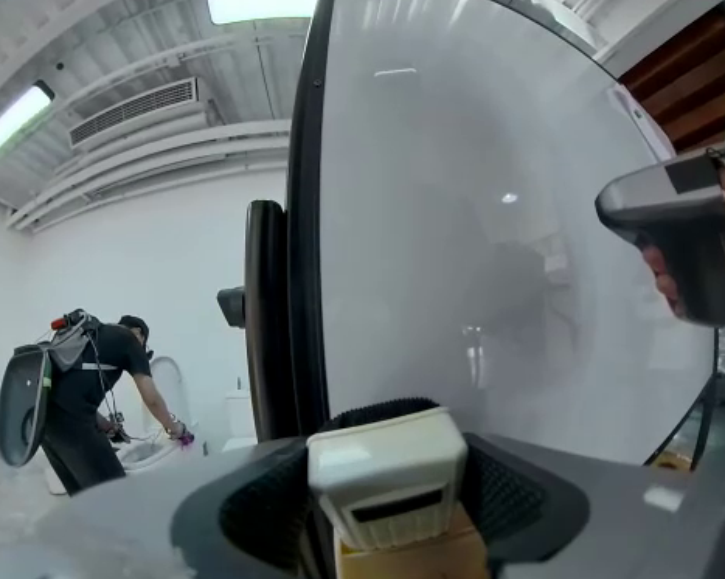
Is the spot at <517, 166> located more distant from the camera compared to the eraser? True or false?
true
